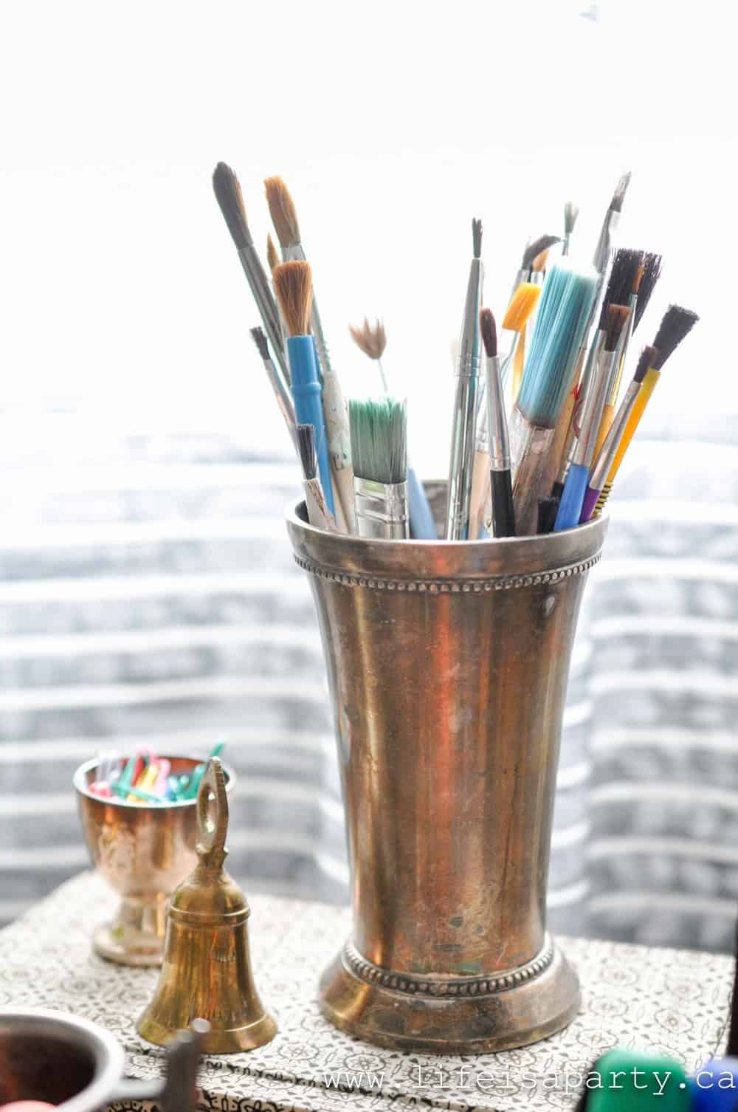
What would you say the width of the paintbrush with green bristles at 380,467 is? 1.8 centimetres.
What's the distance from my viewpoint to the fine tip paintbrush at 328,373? 69.6 centimetres.
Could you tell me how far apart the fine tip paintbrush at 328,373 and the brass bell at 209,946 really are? 19.5 centimetres.
